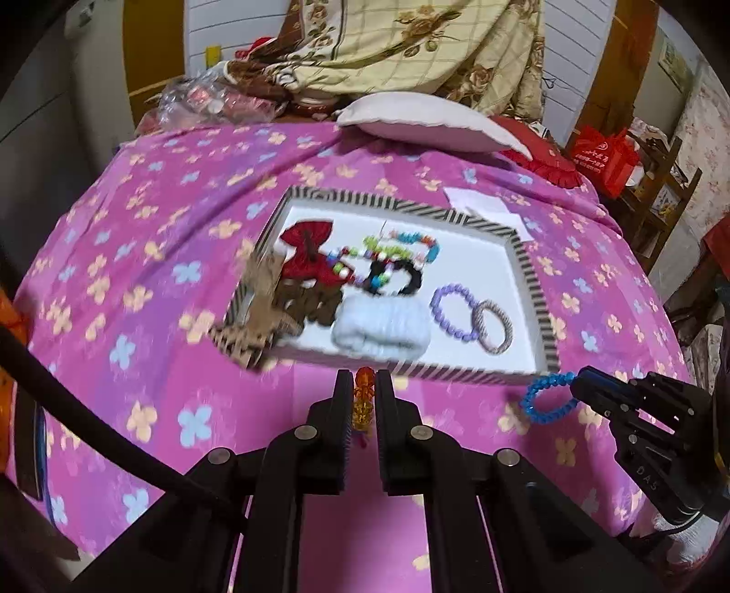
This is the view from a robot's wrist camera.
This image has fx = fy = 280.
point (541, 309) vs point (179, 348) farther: point (541, 309)
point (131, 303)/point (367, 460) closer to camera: point (367, 460)
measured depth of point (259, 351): 21 cm
